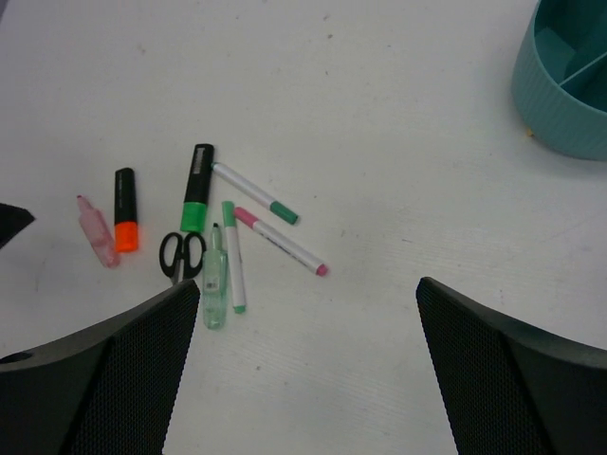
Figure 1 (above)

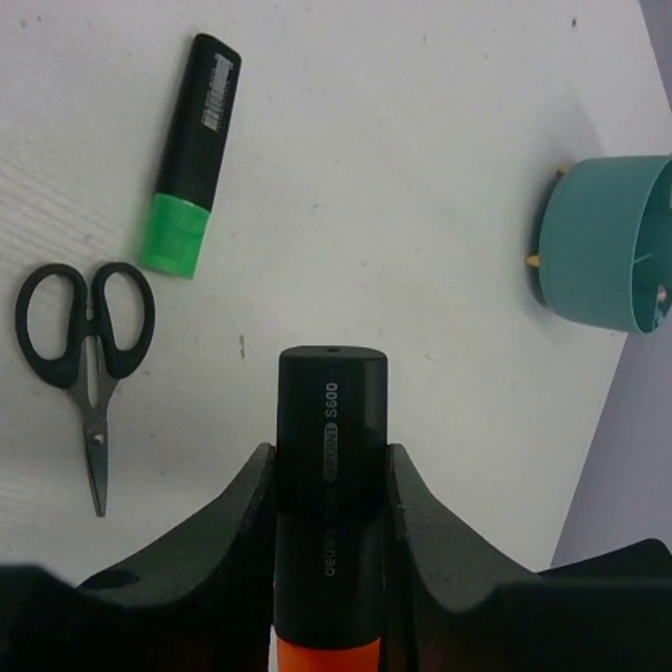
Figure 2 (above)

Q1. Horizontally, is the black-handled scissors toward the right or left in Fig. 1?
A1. Left.

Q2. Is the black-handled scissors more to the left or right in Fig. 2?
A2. Left.

